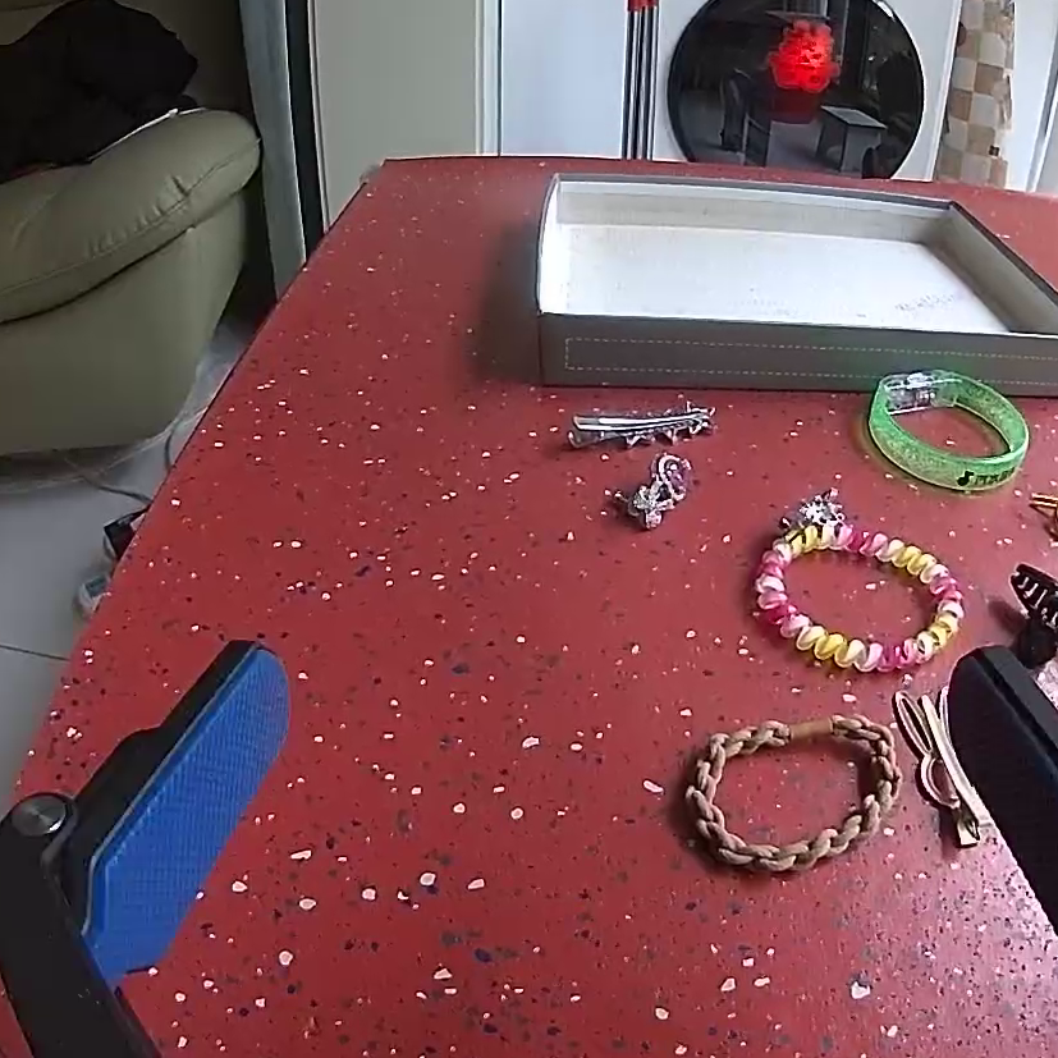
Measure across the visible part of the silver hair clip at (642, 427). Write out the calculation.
True size ≈ 6.1 cm
Opposite edges: (569, 433), (711, 422)
Size in the image = √((711 - 569)² + (433 - 422)²) = 142 px
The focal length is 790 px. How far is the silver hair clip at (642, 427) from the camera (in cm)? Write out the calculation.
Distance from the camera = focal length · true size / size in the image = 790 · 6.1 / 142 = 33.9 cm
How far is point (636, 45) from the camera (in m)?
1.135
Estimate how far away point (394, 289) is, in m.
0.442
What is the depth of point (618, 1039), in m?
0.138
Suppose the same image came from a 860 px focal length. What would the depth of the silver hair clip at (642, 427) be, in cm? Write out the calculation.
Distance from the camera = focal length · true size / size in the image = 860 · 6.1 / 142 = 36.9 cm
